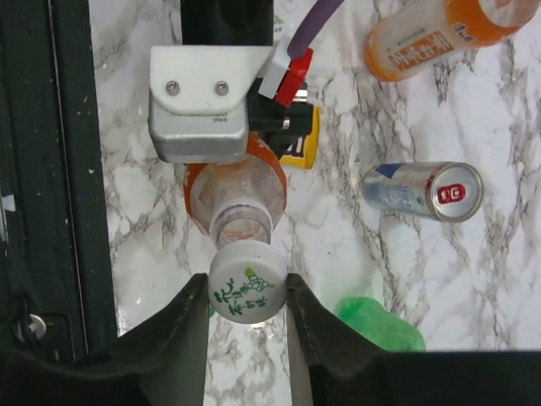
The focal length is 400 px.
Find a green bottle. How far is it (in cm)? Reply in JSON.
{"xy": [365, 314], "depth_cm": 42.2}
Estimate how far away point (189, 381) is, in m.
0.091
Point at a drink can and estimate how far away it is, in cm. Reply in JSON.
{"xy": [441, 191], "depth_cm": 33.0}
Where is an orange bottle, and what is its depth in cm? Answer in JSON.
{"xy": [452, 19], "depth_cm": 28.5}
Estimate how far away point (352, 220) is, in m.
0.460
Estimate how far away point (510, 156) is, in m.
0.486
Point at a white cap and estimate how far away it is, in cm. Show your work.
Position in the image: (248, 272)
Endpoints: (247, 240), (247, 323)
Apparent size = 323 - 240 = 83 px
True size ~ 3.0 cm
Depth = focal length * true size / apparent size = 400 * 3.0 / 83 = 14.5 cm
